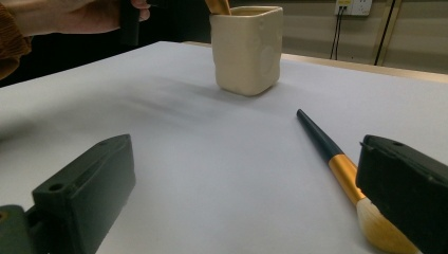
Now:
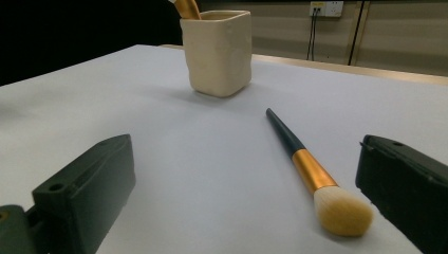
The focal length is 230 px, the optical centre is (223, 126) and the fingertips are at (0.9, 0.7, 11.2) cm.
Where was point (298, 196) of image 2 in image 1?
[337, 204]
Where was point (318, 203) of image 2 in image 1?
[364, 214]
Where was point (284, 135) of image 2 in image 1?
[319, 139]
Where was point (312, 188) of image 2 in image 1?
[354, 198]
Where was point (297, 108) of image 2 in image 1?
[329, 110]
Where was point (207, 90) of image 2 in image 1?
[234, 88]
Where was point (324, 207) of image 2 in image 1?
[372, 220]
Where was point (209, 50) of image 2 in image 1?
[239, 47]
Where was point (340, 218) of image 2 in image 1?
[391, 233]
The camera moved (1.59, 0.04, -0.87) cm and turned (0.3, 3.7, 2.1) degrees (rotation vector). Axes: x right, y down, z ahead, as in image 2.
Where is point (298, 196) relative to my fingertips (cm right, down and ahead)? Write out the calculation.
In image 1: (337, 204)
Lens distortion: small
With the camera's turn undone = (337, 204) rotated by (-0.3, -3.7, -2.1) degrees = (322, 199)
Parallax in x = 322 - 298 = 24 px
Pixels from centre = 322 - 223 = 99 px
Depth = (focal length × move right - pixels from centre × move ahead) / parallax = (230 × 1.59 - 99 × (-0.87)) / 24 = (365.7 - (-86.13)) / 24 = 451.83 / 24 = 18.8 cm
Right of the camera = (x - centre x) × depth / focal length = (298 - 223) × 18.8 / 230 = 6.1 cm
Down from the camera = (y - centre y) × depth / focal length = (196 - 126) × 18.8 / 230 = 5.7 cm
Offset = (right, down, depth) - fingertips = (6.1, 5.7, 18.8) - (0.9, 0.7, 11.2) = (5.2, 5.0, 7.6) cm
Would closing now pinch that exact spot? no
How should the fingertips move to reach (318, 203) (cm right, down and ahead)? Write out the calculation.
In image 1: (364, 214)
Lens distortion: small
With the camera's turn undone = (364, 214) rotated by (-0.3, -3.7, -2.1) degrees = (348, 207)
Parallax in x = 348 - 318 = 30 px
Pixels from centre = 348 - 223 = 125 px
Depth = (focal length × move right - pixels from centre × move ahead) / parallax = (230 × 1.59 - 125 × (-0.87)) / 30 = (365.7 - (-108.75)) / 30 = 474.45 / 30 = 15.8 cm
Right of the camera = (x - centre x) × depth / focal length = (318 - 223) × 15.8 / 230 = 6.5 cm
Down from the camera = (y - centre y) × depth / focal length = (203 - 126) × 15.8 / 230 = 5.3 cm
Offset = (right, down, depth) - fingertips = (6.5, 5.3, 15.8) - (0.9, 0.7, 11.2) = (5.6, 4.6, 4.6) cm
Would closing now pinch that exact spot? no
